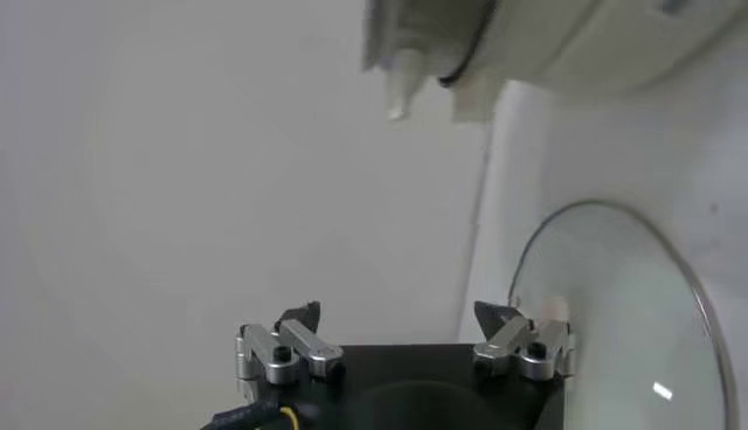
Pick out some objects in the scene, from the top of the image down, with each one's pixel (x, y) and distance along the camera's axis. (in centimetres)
- white appliance: [586, 48], 23.4 cm
- clear glass lid: [650, 354], 26.1 cm

